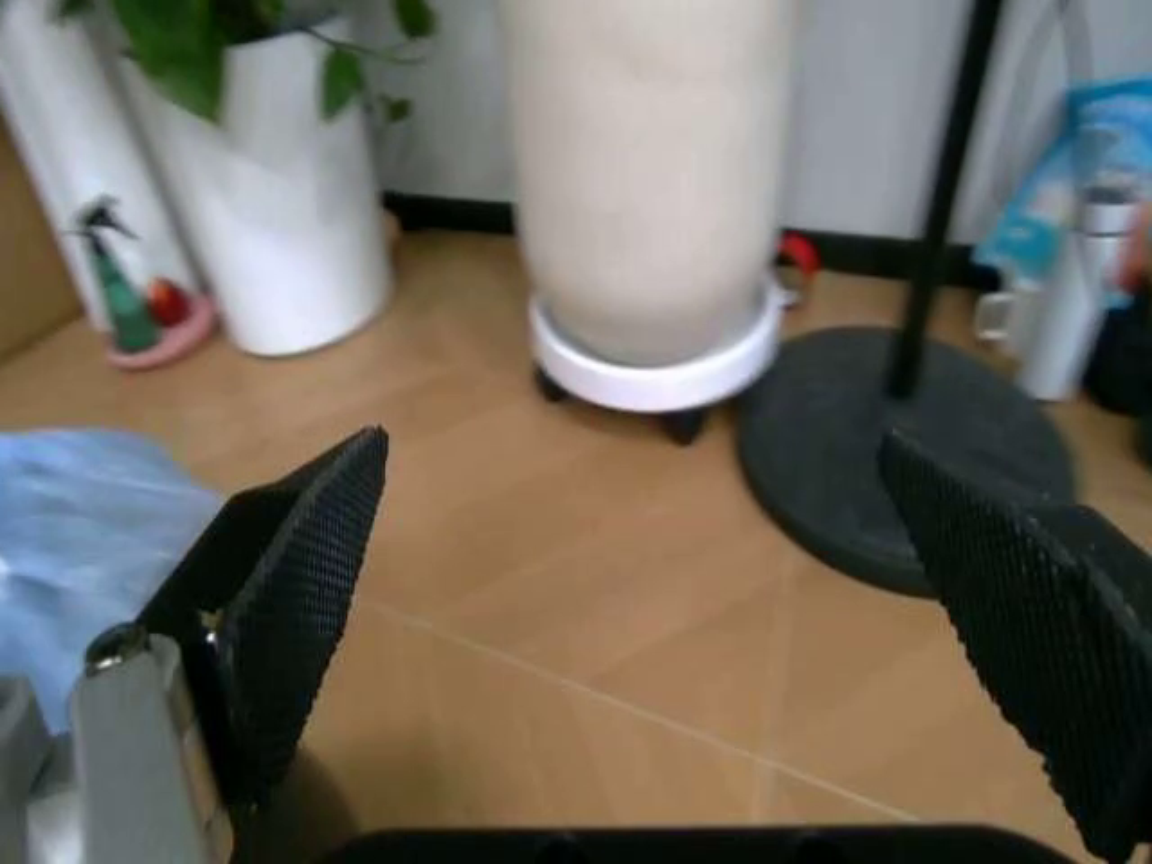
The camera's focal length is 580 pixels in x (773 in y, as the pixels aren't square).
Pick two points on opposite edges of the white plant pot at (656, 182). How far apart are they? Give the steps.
Real size: about 34.3 cm
Edges: (519, 182), (776, 182)
Apparent size = 776 - 519 = 257 px
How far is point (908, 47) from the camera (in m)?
0.990
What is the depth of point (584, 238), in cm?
75.5
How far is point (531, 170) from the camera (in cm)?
77.9
